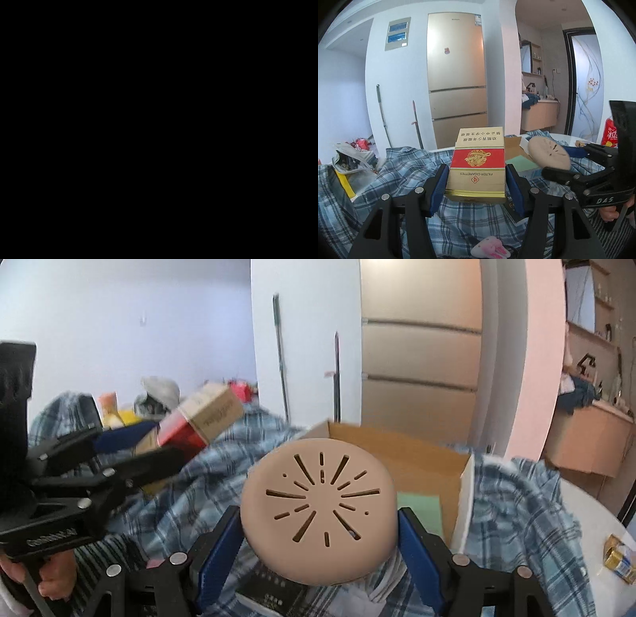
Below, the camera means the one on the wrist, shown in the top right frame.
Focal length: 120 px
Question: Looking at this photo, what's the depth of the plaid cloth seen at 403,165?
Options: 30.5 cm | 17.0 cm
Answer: 30.5 cm

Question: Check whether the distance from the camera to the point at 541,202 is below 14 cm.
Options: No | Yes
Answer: Yes

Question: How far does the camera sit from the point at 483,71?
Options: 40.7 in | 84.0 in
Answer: 40.7 in

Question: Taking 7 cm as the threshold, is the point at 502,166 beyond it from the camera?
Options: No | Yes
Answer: Yes

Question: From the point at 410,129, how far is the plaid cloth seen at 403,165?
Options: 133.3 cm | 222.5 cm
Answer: 133.3 cm

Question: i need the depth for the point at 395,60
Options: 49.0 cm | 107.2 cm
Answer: 107.2 cm

